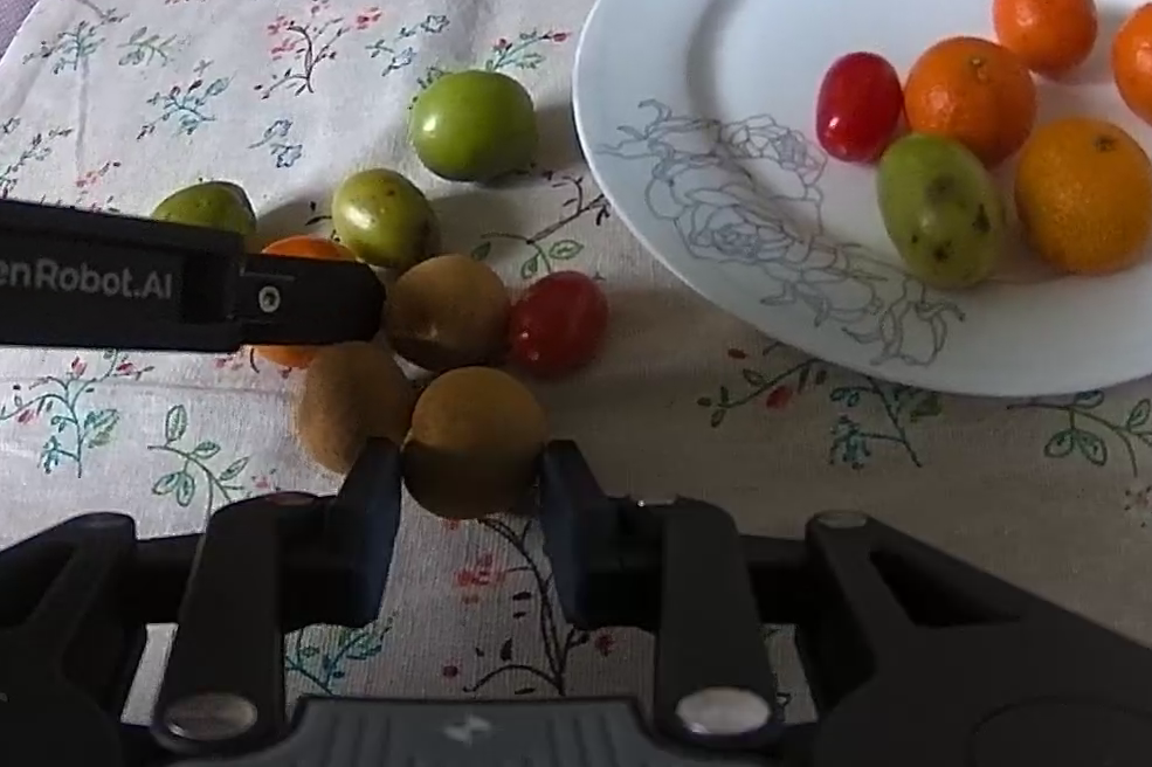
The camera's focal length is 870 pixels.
Would a rightward swipe starting at the red tomato at (863, 99), as seen by the camera, head toward the green fruit at (474, 121)?
no

Say the red tomato at (863, 99) is blown leftward. Does it drift toward the edge or the middle of the image?
the middle

A horizontal scan of the image sees the mandarin at (967, 89) before the green fruit at (474, 121). At which edge, left or right, does the scan finish?
left

